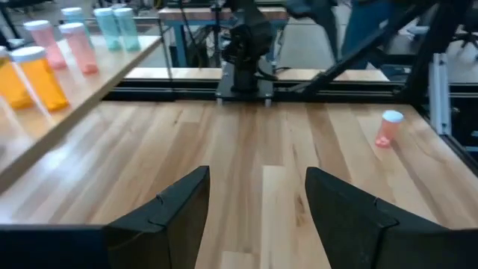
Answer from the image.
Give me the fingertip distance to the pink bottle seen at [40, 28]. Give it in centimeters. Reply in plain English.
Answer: Straight-line range from the fingertips to the pink bottle seen at [40, 28]: 39.6 cm.
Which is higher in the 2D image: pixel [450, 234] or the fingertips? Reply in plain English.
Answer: The fingertips are higher in the 2D image.
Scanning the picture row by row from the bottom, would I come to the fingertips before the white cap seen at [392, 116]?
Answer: Yes.
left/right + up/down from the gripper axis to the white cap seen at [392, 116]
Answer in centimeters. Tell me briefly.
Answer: Move the gripper 23.8 cm right and 4.8 cm down.
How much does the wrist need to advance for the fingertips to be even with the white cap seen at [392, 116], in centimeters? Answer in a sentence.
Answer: Counting only the direction the gripper points, the white cap seen at [392, 116] is ahead of the jaw tips by 28.7 cm.
